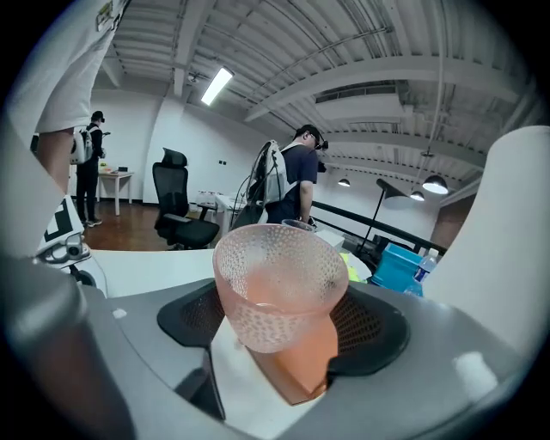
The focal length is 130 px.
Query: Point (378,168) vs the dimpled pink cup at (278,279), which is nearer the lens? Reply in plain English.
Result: Of the dimpled pink cup at (278,279) and point (378,168), the one nearer the lens is the dimpled pink cup at (278,279).
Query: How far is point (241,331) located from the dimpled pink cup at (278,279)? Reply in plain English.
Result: Taking depth into account, point (241,331) and the dimpled pink cup at (278,279) are 2.1 inches apart.
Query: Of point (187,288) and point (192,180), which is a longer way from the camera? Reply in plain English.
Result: Between point (187,288) and point (192,180), the more distant from the lens is point (192,180).
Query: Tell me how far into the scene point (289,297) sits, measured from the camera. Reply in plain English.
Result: The camera is separated from point (289,297) by 4.1 inches.
